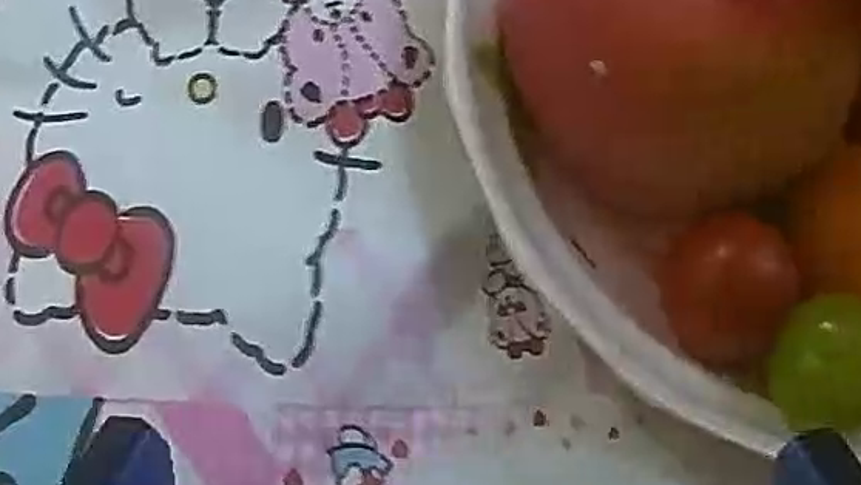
Question: How do the white plate and the red apple compare, which is closer to the camera?
Answer: the red apple

Question: Do you know how wide the red cherry tomato is?
Answer: about 3.0 cm

